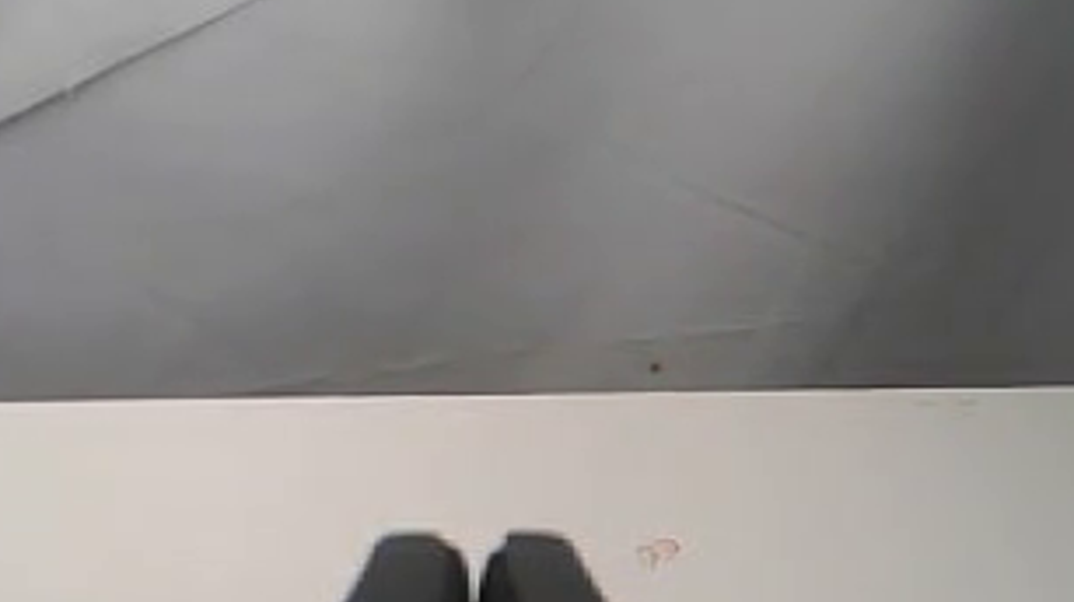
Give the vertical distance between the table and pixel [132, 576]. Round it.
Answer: 0 cm.
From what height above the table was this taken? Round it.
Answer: 31 cm.
